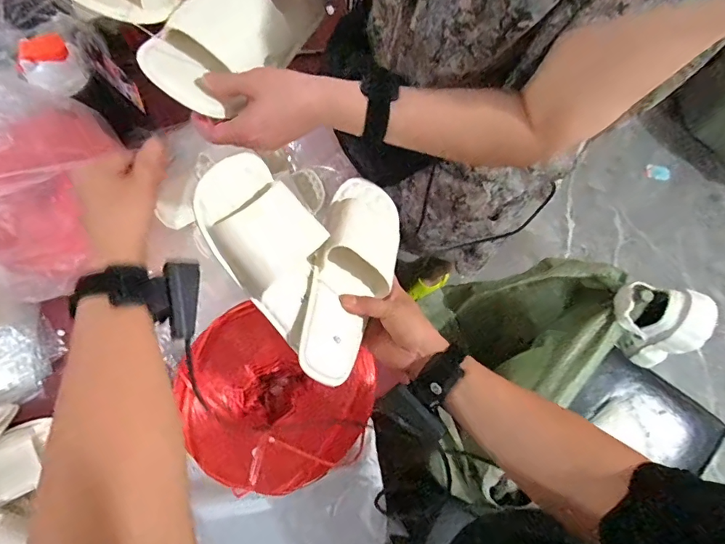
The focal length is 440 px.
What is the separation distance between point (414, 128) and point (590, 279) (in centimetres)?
57.9

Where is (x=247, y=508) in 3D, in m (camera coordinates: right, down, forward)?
(-0.185, 0.378, 0.688)

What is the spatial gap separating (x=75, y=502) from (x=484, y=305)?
33.17 inches

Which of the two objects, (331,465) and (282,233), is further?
(331,465)

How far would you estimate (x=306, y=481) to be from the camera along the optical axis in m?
0.61

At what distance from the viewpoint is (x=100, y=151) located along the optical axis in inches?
27.84

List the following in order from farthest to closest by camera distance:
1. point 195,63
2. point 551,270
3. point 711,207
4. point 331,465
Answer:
point 711,207
point 551,270
point 331,465
point 195,63

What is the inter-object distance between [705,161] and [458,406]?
187.2 cm

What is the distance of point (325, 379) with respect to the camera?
46.0 centimetres

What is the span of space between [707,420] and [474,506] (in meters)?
0.63

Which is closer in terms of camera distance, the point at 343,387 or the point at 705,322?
the point at 343,387

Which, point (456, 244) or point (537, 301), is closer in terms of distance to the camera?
point (456, 244)

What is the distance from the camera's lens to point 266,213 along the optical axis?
44.7 cm

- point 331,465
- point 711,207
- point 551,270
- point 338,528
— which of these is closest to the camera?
point 331,465

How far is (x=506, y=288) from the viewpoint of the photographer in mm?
937

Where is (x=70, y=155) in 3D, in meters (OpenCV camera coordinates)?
(-0.460, -0.183, 0.681)

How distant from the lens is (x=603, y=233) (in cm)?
160.4

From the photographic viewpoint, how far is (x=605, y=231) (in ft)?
5.29

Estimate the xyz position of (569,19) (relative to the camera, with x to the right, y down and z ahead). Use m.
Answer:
(0.159, -0.194, 0.347)

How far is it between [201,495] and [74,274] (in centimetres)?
40.7

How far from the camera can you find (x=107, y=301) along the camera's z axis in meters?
0.32

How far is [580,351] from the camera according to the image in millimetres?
795

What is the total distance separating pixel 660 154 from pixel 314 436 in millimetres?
1729
